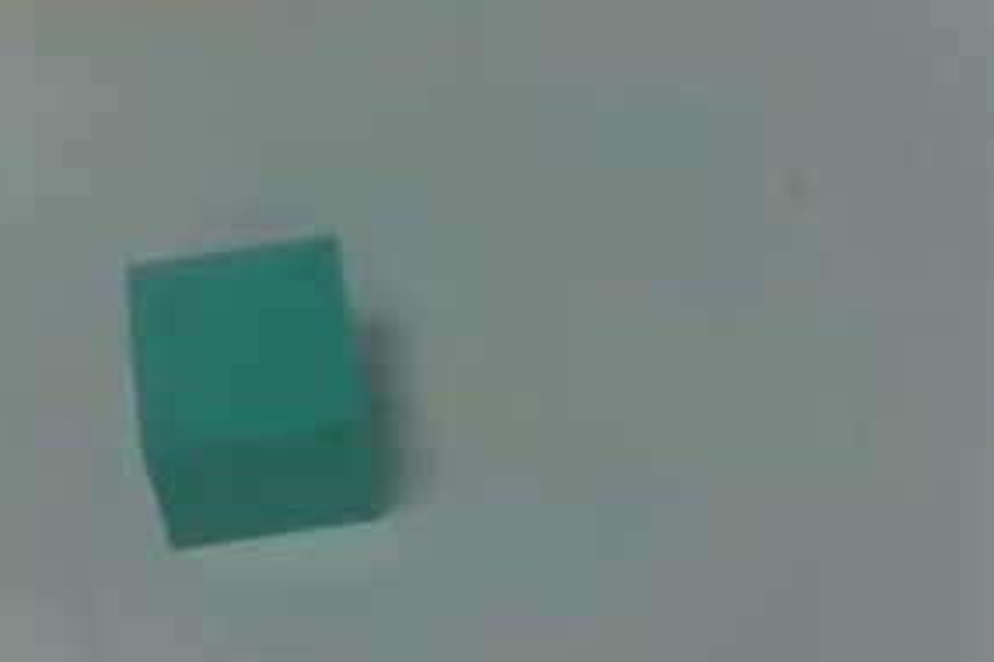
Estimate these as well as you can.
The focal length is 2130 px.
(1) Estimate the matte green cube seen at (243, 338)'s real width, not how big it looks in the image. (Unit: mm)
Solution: About 40 millimetres across.
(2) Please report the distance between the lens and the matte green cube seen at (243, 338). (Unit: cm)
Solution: Close to 38.8 centimetres.
